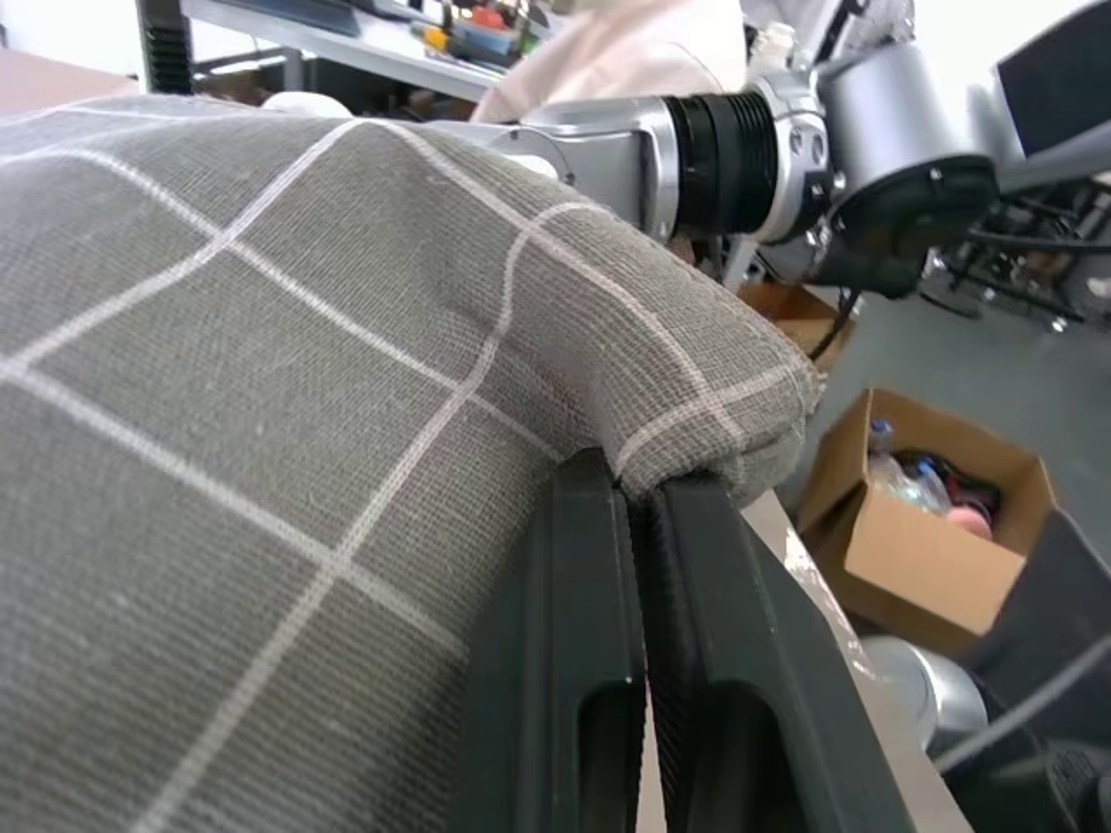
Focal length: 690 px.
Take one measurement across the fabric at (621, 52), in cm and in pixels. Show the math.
Real size ≈ 28.9 cm
Edge pixels: (515, 67), (743, 36)
Size in pixels = √((743 - 515)² + (67 - 36)²) = 230 px
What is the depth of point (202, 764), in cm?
6.7
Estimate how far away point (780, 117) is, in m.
0.273
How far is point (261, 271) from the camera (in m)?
0.102
